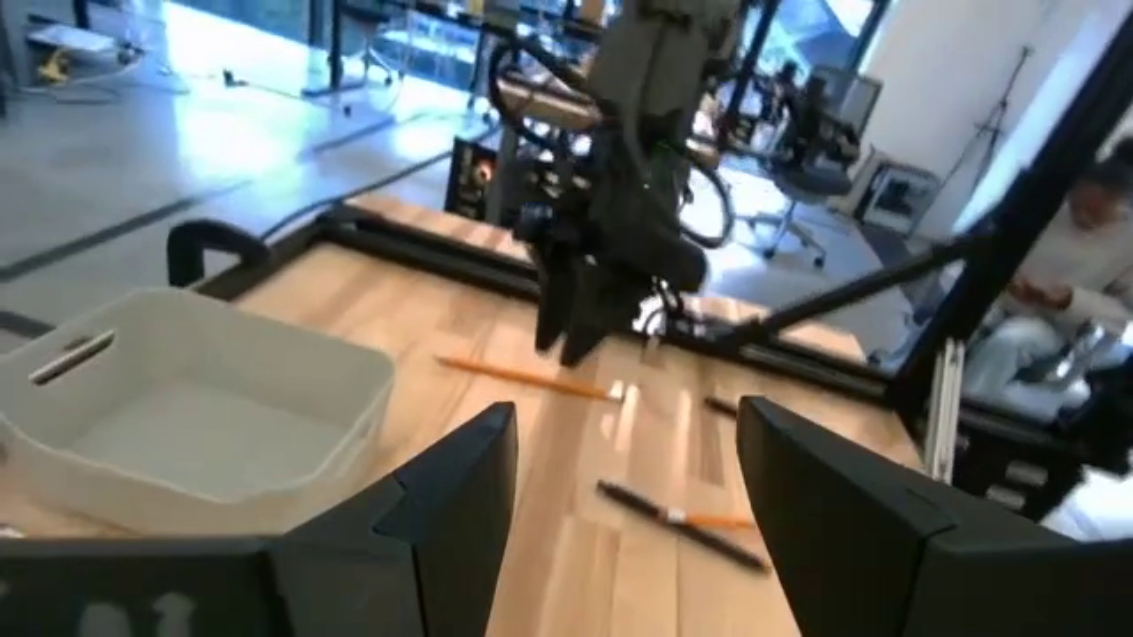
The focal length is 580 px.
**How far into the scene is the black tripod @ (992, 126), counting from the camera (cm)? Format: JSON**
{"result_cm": 371.9}

